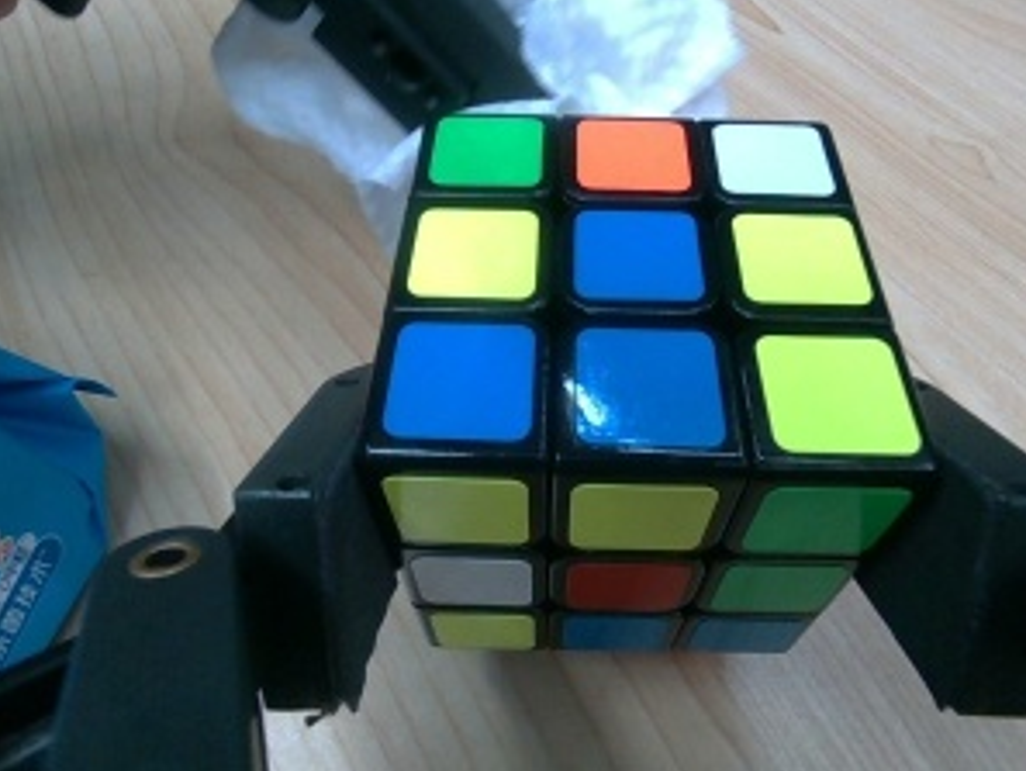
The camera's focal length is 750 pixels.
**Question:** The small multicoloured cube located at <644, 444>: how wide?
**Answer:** Approx. 4.8 centimetres

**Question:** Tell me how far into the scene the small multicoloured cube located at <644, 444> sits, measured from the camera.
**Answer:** Approx. 6.4 centimetres

